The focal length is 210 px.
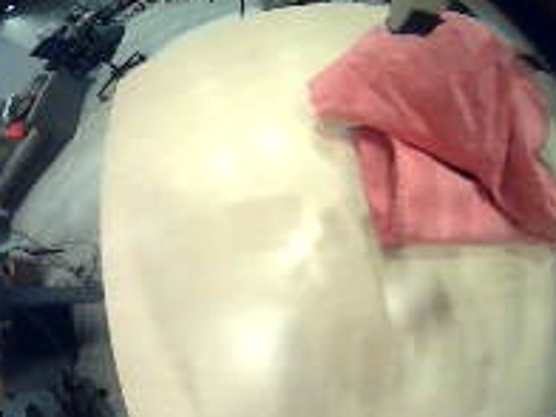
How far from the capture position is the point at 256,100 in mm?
243

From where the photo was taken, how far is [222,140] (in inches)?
9.06

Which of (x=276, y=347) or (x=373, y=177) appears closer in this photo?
(x=276, y=347)

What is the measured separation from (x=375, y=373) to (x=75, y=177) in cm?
235.3

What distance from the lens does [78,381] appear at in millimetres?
770

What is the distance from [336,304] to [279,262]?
58 mm

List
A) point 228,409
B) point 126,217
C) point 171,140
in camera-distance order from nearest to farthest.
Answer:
1. point 228,409
2. point 126,217
3. point 171,140

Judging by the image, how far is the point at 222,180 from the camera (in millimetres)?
212

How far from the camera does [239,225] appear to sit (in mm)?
191

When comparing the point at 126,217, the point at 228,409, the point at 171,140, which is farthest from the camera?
the point at 171,140

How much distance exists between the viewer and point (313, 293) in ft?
0.526

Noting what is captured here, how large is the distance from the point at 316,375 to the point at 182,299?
141 millimetres

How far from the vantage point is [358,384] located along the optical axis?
0.418ft

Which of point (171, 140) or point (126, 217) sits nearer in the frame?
point (126, 217)

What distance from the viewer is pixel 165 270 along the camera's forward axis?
18.8 centimetres

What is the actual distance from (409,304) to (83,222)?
1.895 m

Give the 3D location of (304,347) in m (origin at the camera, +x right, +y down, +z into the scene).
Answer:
(0.026, 0.108, 0.145)

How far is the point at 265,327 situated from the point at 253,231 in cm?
8.4

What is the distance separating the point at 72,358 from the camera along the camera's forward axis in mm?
824

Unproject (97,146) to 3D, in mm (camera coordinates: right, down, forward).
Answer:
(-1486, -689, 1513)

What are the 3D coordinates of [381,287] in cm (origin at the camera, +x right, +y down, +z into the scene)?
(8.4, 5.7, 15.5)

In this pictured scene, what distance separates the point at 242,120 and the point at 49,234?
2.355m
